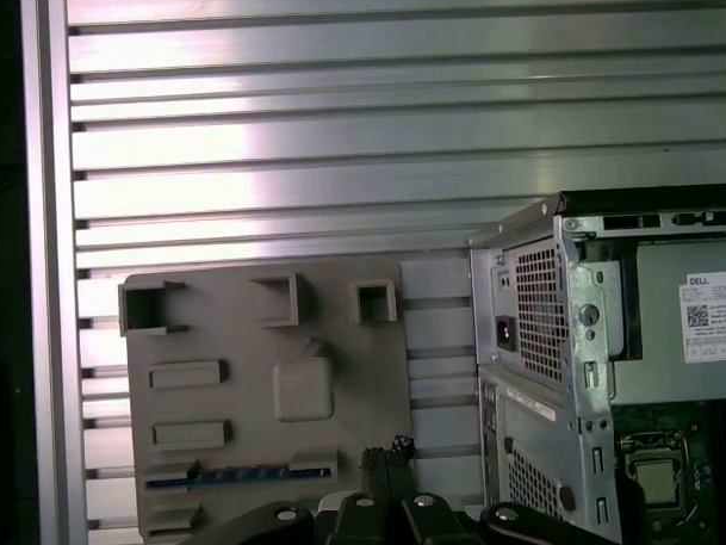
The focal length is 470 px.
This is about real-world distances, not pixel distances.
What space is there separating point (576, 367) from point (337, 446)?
8.40 inches

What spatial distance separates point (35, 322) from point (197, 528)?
8.15 inches

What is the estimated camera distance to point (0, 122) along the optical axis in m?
1.202

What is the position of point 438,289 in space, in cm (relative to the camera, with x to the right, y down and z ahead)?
(6.0, 1.4, 38.1)

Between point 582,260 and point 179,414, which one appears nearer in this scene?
point 582,260

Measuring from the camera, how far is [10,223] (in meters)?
1.181

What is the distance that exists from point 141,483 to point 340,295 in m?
0.212

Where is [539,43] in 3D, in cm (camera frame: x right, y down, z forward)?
(14.6, -19.0, 39.6)

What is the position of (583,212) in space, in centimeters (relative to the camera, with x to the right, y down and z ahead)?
(10.1, -2.7, 21.7)

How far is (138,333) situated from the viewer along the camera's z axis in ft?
1.078

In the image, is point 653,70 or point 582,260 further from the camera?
point 653,70

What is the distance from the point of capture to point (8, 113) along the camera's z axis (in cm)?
120.4

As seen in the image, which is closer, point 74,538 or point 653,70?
point 74,538

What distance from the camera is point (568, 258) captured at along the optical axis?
21.4cm

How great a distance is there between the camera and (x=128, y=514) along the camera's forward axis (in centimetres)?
36.2

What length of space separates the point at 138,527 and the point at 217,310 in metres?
0.179

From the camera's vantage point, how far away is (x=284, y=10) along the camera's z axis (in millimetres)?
389

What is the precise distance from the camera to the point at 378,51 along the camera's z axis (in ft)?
1.279

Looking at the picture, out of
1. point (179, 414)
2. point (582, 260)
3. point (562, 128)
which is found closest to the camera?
point (582, 260)

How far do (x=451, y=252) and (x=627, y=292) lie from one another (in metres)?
0.177

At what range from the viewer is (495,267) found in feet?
1.182

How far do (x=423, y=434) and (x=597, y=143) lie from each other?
0.911 ft

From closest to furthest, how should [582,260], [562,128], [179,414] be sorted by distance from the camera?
[582,260], [179,414], [562,128]
